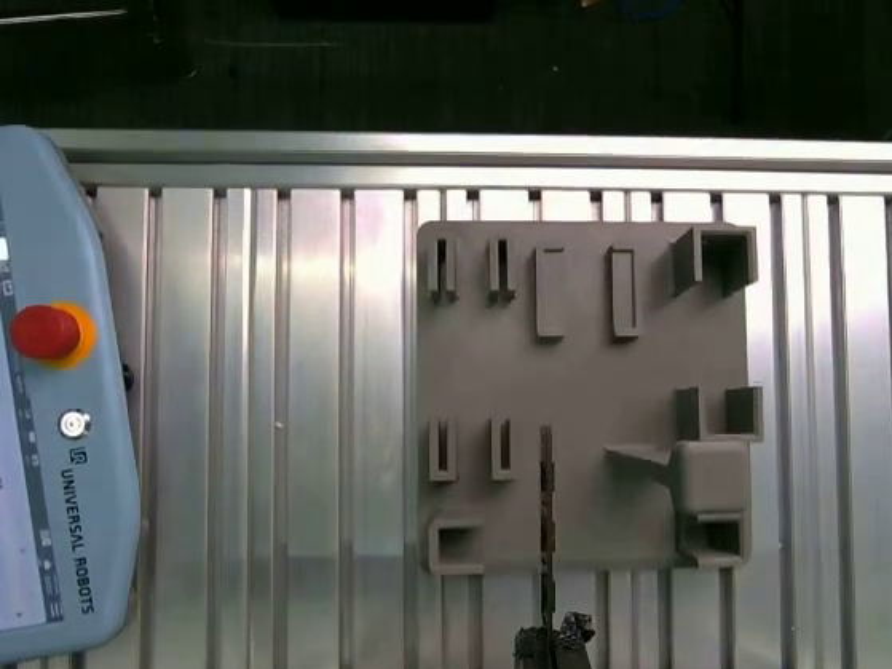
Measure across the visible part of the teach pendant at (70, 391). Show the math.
Real size ≈ 26.5 cm
Opposite edges: (70, 176), (70, 653)
Size in pixels = 653 - 176 = 477 px
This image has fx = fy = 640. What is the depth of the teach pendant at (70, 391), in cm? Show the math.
Depth = focal length * real size / size in pixels = 640 * 26.5 / 477 = 35.6 cm
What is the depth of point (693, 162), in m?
0.414
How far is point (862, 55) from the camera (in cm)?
127.6
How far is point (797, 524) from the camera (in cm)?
40.2
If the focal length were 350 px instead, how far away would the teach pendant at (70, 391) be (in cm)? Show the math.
Depth = focal length * real size / size in pixels = 350 * 26.5 / 477 = 19.4 cm
